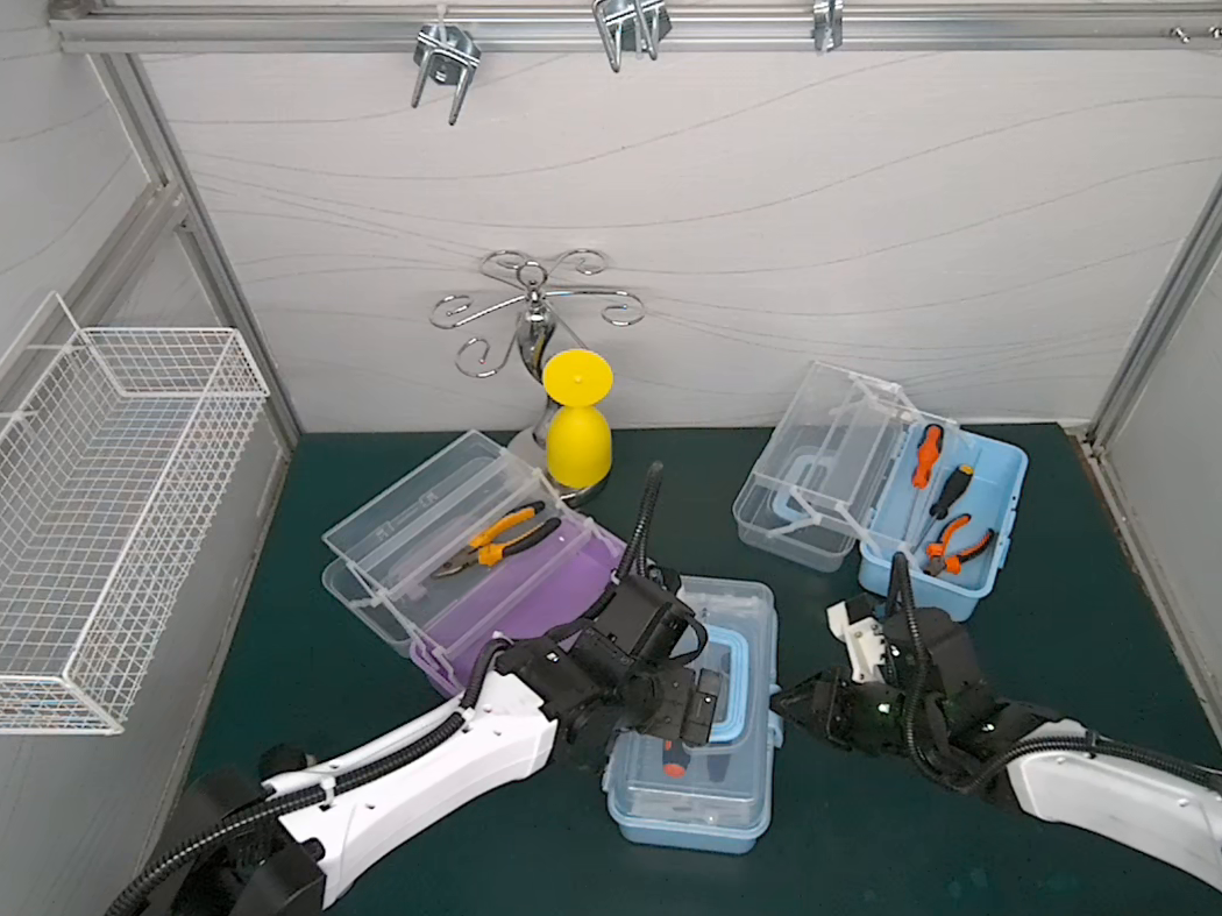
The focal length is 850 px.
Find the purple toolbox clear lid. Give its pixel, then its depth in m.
(453, 532), 0.988 m
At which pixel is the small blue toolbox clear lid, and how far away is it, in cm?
(819, 490), 103.9 cm
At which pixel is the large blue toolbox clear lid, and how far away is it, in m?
(662, 793), 0.805 m
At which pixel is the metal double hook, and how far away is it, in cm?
(633, 20), 78.6 cm
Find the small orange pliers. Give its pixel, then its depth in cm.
(936, 556), 109.0 cm
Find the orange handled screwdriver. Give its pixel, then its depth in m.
(933, 442), 1.104 m
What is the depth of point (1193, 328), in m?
1.085
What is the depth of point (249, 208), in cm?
97.9
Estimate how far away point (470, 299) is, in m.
0.974
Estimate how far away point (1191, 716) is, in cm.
97.8
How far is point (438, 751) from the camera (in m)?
0.510
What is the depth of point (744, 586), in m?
0.946
